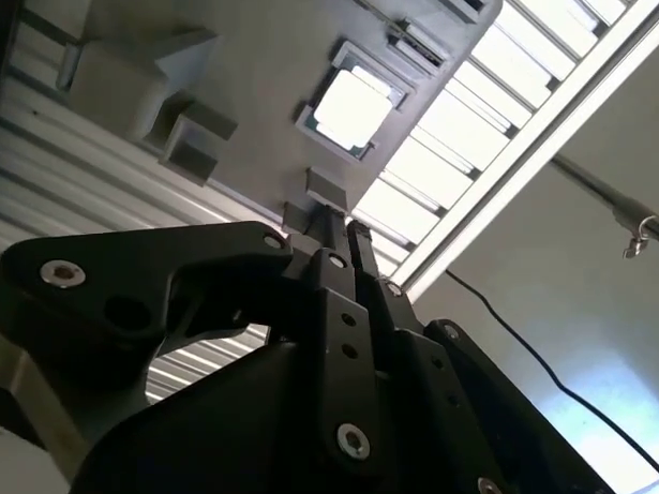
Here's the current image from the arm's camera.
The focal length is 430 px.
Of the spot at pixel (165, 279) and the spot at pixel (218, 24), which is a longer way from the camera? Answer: spot at pixel (218, 24)
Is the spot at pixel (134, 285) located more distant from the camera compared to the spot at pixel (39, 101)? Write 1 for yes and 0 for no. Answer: 0
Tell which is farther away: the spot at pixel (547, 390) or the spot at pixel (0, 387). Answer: spot at pixel (547, 390)
